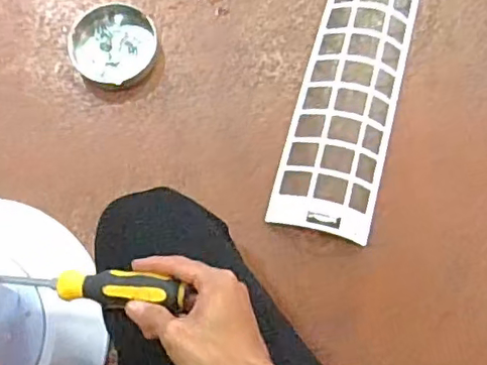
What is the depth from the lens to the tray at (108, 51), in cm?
84.9
